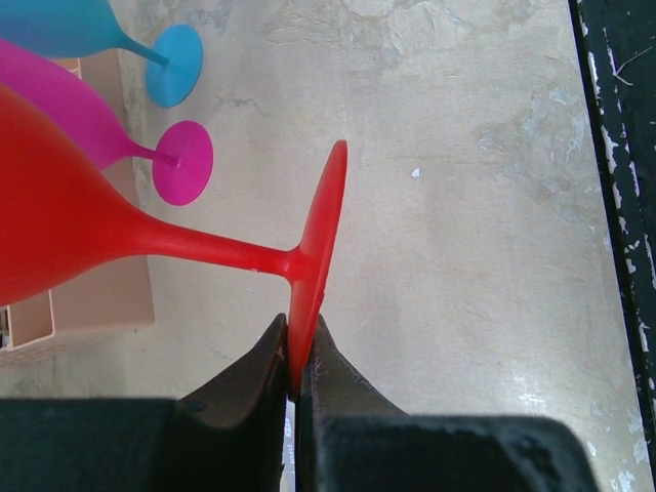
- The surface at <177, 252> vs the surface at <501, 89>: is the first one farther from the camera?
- no
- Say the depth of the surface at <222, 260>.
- 128 mm
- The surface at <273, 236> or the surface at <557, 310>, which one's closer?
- the surface at <557, 310>
